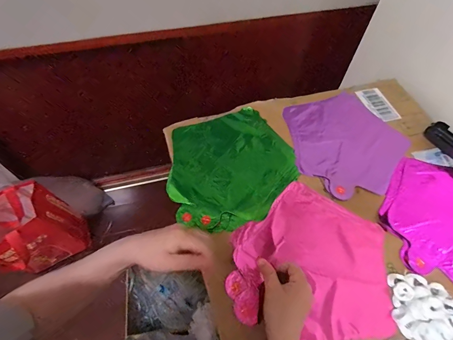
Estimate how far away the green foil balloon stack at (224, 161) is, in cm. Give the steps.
Edges: (168, 175), (299, 174)
Physical span ≈ 24.3 cm
Span in pixels = √((299 - 168)² + (175 - 174)²) = 131 px
Focal length ≈ 280 px
Depth = focal length · physical span / span in pixels = 280 · 24.3 / 131 = 51.9 cm
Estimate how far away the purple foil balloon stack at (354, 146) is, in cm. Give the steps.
Edges: (284, 108), (387, 190)
Physical span ≈ 26.5 cm
Span in pixels = √((387 - 284)² + (190 - 108)²) = 132 px
Depth = focal length · physical span / span in pixels = 280 · 26.5 / 132 = 56.2 cm
